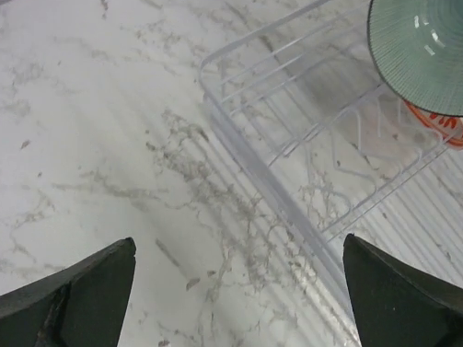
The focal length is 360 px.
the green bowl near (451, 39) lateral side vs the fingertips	right
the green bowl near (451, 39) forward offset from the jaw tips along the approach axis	6.2 in
